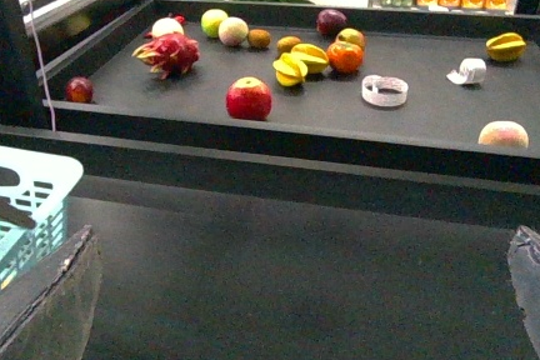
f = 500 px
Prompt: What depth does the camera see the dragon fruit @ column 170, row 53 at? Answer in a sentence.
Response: The camera is 46.5 in from the dragon fruit @ column 170, row 53.

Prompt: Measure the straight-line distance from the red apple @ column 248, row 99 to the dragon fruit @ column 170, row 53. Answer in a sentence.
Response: That's roughly 11.4 in.

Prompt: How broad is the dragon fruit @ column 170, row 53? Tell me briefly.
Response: Just about 4.3 in.

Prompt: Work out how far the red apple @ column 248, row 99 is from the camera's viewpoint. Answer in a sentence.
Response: The red apple @ column 248, row 99 sits about 39.2 in away.

